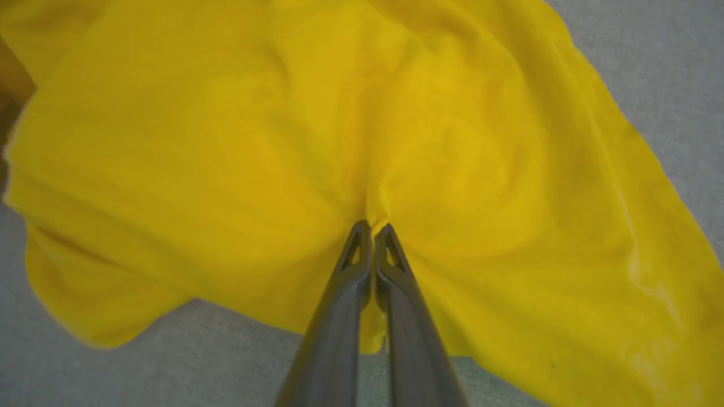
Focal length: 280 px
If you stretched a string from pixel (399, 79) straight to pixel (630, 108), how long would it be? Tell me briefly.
Somewhere around 115 millimeters.
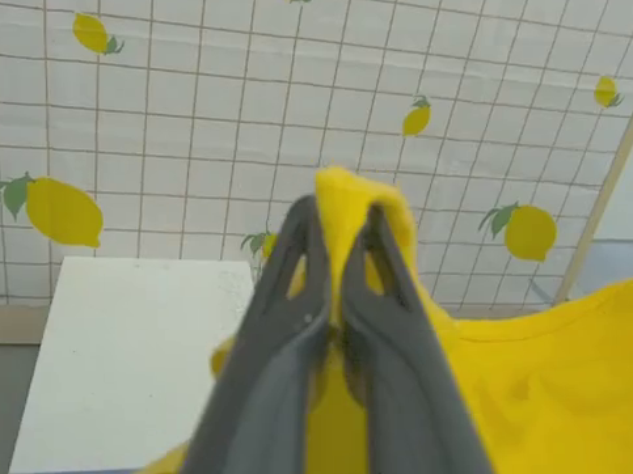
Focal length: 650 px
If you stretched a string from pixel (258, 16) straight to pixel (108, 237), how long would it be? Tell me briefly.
Somewhere around 311 millimeters.
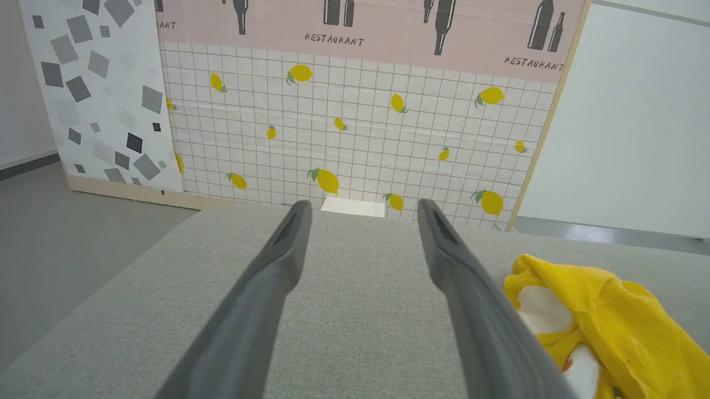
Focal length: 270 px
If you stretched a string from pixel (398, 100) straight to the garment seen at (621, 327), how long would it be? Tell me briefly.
Somewhere around 759 millimeters.
